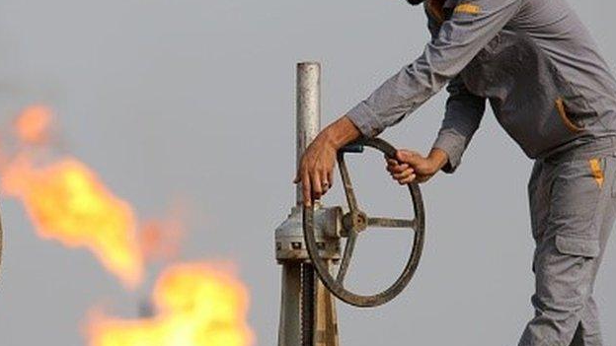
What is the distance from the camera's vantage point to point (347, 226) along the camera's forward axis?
14.1 metres

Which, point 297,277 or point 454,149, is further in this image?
point 297,277

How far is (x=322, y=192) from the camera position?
37.1 feet

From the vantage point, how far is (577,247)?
38.5ft

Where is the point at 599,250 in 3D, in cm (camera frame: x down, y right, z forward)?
(31, 117, 1187)

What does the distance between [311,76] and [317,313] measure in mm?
1607

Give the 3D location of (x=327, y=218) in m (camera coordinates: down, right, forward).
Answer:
(0.26, 0.11, 16.59)

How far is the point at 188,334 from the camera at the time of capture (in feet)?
72.7

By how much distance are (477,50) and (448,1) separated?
31 cm

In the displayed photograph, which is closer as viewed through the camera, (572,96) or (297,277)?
(572,96)

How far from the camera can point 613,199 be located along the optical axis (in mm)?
11931

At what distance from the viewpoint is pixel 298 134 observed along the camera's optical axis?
18.7 metres

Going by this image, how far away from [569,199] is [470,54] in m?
0.79

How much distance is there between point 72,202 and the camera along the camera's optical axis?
20.3 meters

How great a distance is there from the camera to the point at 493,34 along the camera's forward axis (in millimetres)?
11565

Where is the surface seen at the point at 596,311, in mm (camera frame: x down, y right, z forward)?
(568, 1178, 12074)

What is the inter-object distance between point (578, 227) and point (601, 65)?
68cm

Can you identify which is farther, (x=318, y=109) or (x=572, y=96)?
(x=318, y=109)

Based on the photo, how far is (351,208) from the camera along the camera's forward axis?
44.6 feet

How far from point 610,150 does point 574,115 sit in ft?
0.66

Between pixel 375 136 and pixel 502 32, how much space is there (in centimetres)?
72
